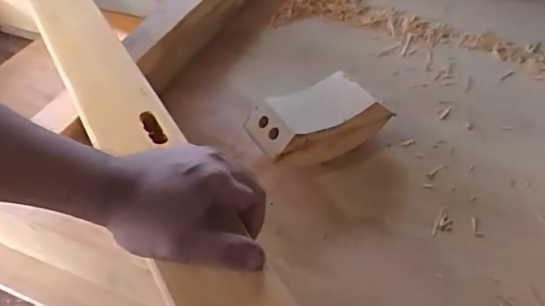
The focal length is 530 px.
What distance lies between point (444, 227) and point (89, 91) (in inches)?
15.44

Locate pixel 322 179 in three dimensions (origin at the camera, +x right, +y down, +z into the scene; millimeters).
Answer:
(58, 30, 605)

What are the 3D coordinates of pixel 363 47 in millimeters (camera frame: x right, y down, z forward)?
(136, -158, 787)

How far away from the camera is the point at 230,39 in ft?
2.661

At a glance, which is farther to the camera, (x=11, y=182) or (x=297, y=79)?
(x=297, y=79)

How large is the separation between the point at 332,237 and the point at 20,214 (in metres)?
0.309

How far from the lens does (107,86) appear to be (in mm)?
542

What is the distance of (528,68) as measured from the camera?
728mm

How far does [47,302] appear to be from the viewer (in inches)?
20.30

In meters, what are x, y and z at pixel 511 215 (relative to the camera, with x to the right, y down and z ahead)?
(0.251, 0.066, 0.555)

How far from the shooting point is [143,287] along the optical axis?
0.480 metres

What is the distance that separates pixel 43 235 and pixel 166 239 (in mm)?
187

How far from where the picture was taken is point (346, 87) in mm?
627

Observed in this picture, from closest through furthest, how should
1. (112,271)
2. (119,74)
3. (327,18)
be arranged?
(112,271)
(119,74)
(327,18)

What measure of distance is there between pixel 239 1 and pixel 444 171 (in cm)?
44.5

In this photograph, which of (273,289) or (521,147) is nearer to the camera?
(273,289)

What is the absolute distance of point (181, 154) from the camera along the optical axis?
41.2 centimetres

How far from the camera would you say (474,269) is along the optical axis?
1.674 ft

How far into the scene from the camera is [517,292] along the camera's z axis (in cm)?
49.2

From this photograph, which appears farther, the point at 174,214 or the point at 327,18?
the point at 327,18

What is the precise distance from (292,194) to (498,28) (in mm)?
508

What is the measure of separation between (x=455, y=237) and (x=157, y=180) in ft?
1.042

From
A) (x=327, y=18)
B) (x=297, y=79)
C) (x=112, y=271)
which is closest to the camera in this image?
(x=112, y=271)
